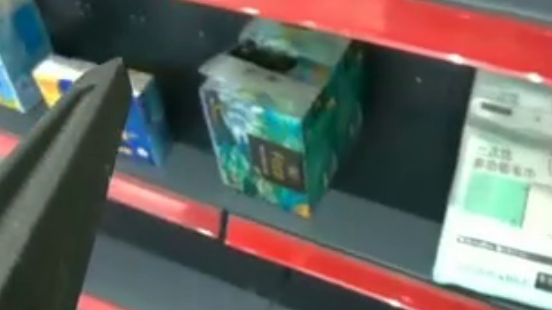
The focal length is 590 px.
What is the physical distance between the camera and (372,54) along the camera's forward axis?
808mm

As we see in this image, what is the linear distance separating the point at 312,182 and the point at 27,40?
428 millimetres

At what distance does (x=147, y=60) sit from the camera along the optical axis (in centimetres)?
93.2

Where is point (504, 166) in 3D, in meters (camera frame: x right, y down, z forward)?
(0.259, 0.013, 0.667)

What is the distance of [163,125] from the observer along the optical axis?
29.99 inches

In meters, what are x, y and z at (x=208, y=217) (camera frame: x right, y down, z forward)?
(-0.081, 0.073, 0.736)

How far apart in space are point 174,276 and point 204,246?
0.074 m

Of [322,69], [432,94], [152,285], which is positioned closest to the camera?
[322,69]

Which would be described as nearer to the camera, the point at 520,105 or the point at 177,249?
the point at 520,105

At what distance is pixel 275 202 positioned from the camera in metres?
0.729

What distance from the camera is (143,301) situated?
1024 millimetres

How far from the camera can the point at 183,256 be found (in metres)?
1.063

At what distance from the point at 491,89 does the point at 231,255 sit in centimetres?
55.5

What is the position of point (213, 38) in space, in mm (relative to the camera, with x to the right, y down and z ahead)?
(-89, -168, 856)

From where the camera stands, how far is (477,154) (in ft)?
2.213

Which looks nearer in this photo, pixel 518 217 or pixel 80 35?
pixel 518 217

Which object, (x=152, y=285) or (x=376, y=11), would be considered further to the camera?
(x=152, y=285)

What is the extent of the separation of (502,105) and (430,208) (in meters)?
0.153

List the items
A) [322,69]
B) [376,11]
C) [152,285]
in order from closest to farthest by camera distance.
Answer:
[376,11] < [322,69] < [152,285]

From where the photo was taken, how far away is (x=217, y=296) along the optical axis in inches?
40.13

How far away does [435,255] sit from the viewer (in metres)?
0.687

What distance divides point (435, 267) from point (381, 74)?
0.288m

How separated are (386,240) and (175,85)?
14.91 inches
